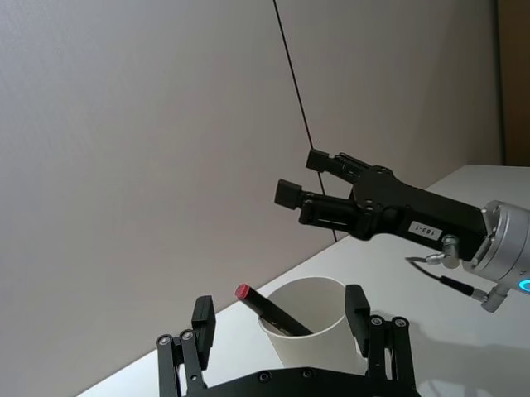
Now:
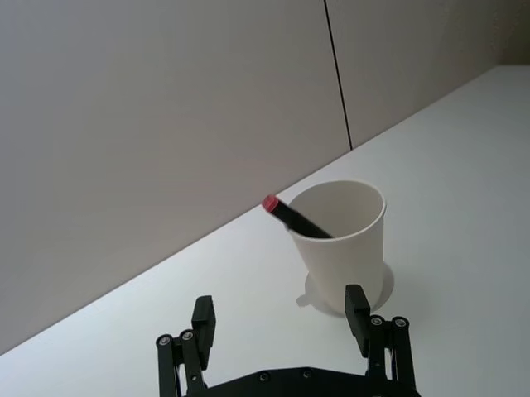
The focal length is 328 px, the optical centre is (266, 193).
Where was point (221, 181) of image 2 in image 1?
[210, 273]
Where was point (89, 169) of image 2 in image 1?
[86, 261]
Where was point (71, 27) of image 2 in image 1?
[88, 142]
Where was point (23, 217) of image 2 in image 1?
[17, 309]
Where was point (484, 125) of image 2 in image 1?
hidden
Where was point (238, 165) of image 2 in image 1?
[227, 257]
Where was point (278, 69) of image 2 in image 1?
[265, 171]
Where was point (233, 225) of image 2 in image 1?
[221, 317]
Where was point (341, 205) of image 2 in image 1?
[316, 301]
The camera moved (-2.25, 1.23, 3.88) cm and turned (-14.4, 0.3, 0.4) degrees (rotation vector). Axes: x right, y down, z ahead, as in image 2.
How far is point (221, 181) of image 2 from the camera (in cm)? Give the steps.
In image 1: (210, 273)
Lens distortion: small
Corrected for the turn = (210, 273) rotated by (14.4, -0.3, -0.4) degrees = (210, 189)
Shift in x = 210 - 221 = -11 px
Pixels from centre = 210 - 266 = -56 px
Depth = (focal length · move right - pixels from centre · move ahead) / shift = (328 · (-2.25) - (-56) · 3.88) / (-11) = (-738 - (-217.28)) / (-11) = -520.72 / (-11) = 47.3 cm
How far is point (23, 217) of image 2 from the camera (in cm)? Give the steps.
In image 1: (17, 309)
Lens distortion: small
Corrected for the turn = (17, 309) rotated by (14.4, -0.3, -0.4) degrees = (28, 224)
Shift in y = 224 - 217 = 7 px, too small to triangulate
Depth ≈ 36.6 cm
